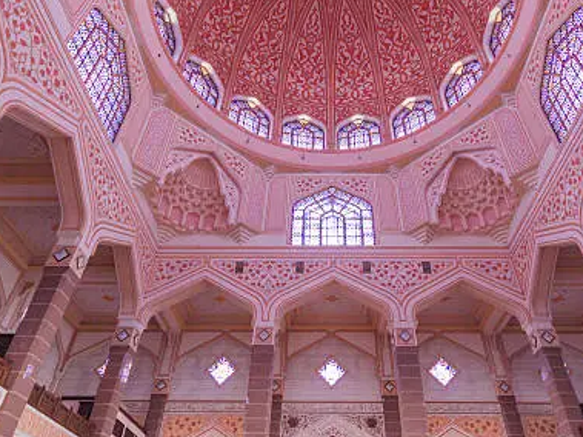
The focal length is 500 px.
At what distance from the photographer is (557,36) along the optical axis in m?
10.7

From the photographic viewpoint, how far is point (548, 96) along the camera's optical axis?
442 inches

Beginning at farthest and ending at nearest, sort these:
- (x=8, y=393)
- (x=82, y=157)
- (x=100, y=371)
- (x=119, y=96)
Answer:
(x=100, y=371), (x=119, y=96), (x=82, y=157), (x=8, y=393)

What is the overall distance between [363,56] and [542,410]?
42.3ft

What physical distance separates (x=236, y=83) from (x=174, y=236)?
6.03 metres

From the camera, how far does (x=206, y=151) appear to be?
45.3 feet

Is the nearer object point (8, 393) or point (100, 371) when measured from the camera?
point (8, 393)

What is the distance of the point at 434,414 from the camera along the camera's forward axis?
48.0ft

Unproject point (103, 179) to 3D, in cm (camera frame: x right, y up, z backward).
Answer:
(-393, 84, -1098)

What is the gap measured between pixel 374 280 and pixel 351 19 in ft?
33.2

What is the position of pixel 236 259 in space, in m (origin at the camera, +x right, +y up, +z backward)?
(-1.41, -1.05, -13.34)

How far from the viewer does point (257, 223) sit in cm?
1397

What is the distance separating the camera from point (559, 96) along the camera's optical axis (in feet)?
35.4

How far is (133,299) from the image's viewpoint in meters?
12.5

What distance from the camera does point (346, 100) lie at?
17681mm

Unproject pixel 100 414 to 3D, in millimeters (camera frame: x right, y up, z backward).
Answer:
(-3973, -4117, -11139)

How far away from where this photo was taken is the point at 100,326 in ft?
54.0

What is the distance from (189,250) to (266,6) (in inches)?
362

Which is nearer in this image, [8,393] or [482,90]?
[8,393]

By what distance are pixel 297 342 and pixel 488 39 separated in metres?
11.1

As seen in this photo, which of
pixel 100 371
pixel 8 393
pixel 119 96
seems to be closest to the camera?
pixel 8 393

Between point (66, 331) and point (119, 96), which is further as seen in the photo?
point (66, 331)

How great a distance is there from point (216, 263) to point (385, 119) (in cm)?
781
